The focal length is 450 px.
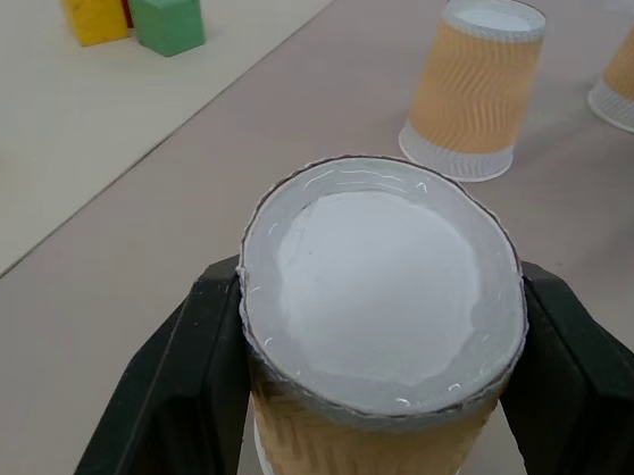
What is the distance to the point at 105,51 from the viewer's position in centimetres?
36.9

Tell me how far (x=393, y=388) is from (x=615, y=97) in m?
0.342

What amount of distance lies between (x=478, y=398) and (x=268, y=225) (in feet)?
0.147

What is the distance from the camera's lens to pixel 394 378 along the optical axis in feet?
0.217

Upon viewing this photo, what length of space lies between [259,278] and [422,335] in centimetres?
2.8

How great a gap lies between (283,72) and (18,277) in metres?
0.237

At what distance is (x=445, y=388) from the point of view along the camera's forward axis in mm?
65

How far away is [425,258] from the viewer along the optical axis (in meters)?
0.080

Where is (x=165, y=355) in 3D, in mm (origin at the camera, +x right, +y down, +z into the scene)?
(-21, 17, 64)

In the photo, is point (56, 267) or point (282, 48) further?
point (282, 48)

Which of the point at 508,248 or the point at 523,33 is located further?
the point at 523,33

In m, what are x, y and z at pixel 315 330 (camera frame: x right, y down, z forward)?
(0.000, 0.015, 0.071)

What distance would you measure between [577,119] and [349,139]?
0.173 metres

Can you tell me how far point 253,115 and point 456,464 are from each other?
0.866 ft

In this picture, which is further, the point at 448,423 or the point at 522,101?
the point at 522,101

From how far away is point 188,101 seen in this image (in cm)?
31.7

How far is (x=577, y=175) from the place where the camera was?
273mm

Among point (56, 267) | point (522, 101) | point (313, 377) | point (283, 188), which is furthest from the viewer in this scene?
point (522, 101)

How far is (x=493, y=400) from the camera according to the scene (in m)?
0.070

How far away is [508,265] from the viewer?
0.253 ft

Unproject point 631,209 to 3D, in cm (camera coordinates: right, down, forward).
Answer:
(18.1, -1.6, 25.2)

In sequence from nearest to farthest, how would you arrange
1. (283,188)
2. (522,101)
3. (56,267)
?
(283,188)
(56,267)
(522,101)

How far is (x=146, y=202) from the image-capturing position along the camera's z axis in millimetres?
243
